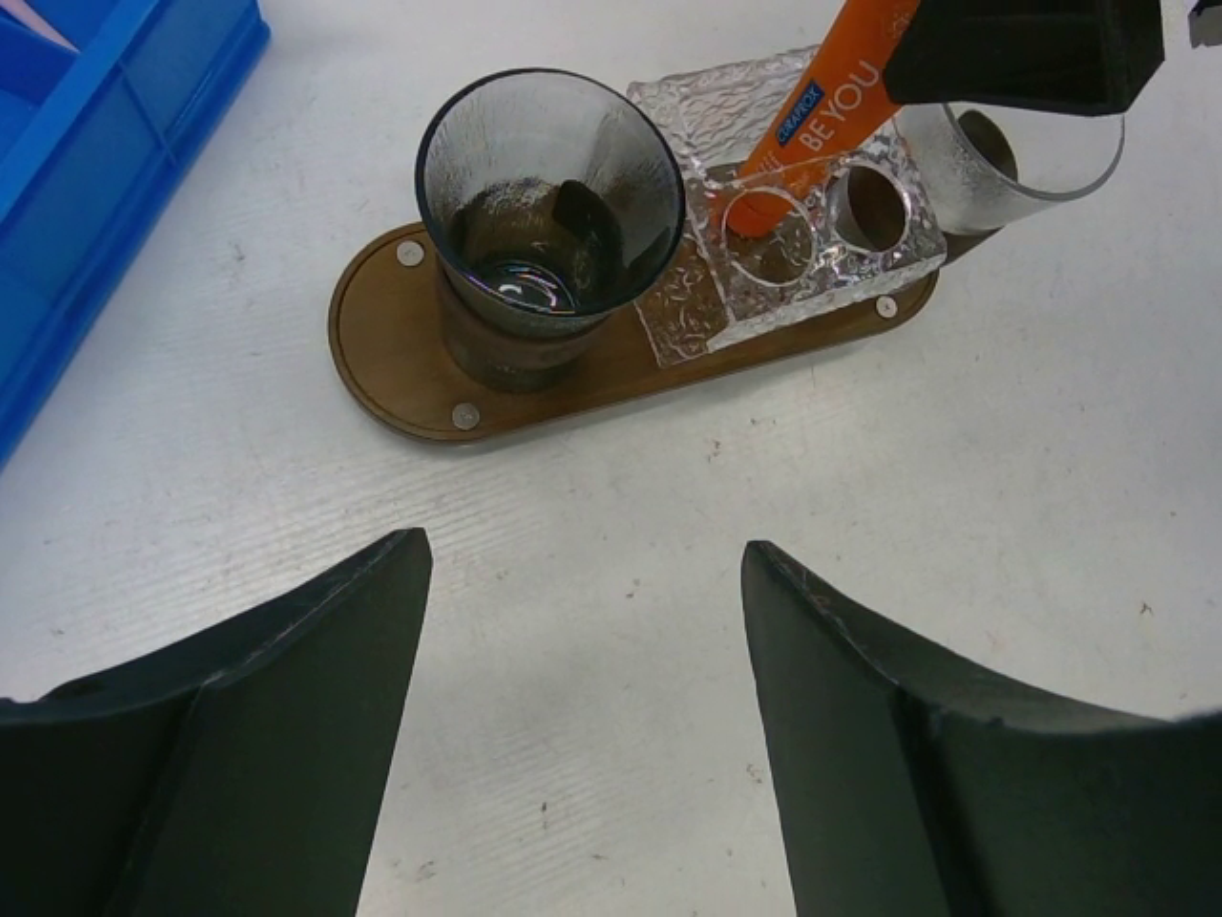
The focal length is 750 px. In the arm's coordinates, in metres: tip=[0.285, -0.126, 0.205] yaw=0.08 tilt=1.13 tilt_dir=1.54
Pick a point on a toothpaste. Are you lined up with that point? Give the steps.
Toothpaste: at (841, 96)
Where the gripper would land if lowered vertically: (495, 603)
Gap right in the image ≈ 0.103 m
Gap up in the image ≈ 0.174 m
Image right, in the arm's axes = (cos(yaw), sin(yaw)) = (cos(0.08), sin(0.08)) = (0.997, 0.080)
Image up, in the arm's axes = (-sin(yaw), cos(yaw)) = (-0.080, 0.997)
Move = gap right * image right + gap up * image up = 0.103 * (0.997, 0.080) + 0.174 * (-0.080, 0.997) = (0.089, 0.182) m
New position = tip + move = (0.285, -0.126) + (0.089, 0.182) = (0.374, 0.056) m
Length of the move = sqrt(0.089^2 + 0.182^2) = 0.203 m
Lined up (within 0.02 m)? 0.203 >= 0.02, so no
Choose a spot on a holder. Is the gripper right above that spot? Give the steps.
Holder: at (802, 239)
Where the gripper would land if lowered vertically: (495, 603)
Gap right in the image ≈ 0.099 m
Gap up in the image ≈ 0.131 m
Image right, in the arm's axes = (cos(yaw), sin(yaw)) = (cos(0.08), sin(0.08)) = (0.997, 0.080)
Image up, in the arm's axes = (-sin(yaw), cos(yaw)) = (-0.080, 0.997)
Move = gap right * image right + gap up * image up = 0.099 * (0.997, 0.080) + 0.131 * (-0.080, 0.997) = (0.088, 0.139) m
New position = tip + move = (0.285, -0.126) + (0.088, 0.139) = (0.373, 0.013) m
Length of the move = sqrt(0.088^2 + 0.139^2) = 0.165 m
Lined up (within 0.02 m)? 0.165 >= 0.02, so no
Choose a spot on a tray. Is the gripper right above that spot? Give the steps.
Tray: at (382, 354)
Where the gripper would land if lowered vertically: (495, 603)
Gap right in the image ≈ -0.054 m
Gap up in the image ≈ 0.100 m
Image right, in the arm's axes = (cos(yaw), sin(yaw)) = (cos(0.08), sin(0.08)) = (0.997, 0.080)
Image up, in the arm's axes = (-sin(yaw), cos(yaw)) = (-0.080, 0.997)
Move = gap right * image right + gap up * image up = -0.054 * (0.997, 0.080) + 0.100 * (-0.080, 0.997) = (-0.062, 0.095) m
New position = tip + move = (0.285, -0.126) + (-0.062, 0.095) = (0.223, -0.031) m
Length of the move = sqrt((-0.062)^2 + 0.095^2) = 0.113 m
Lined up (within 0.02 m)? 0.113 >= 0.02, so no
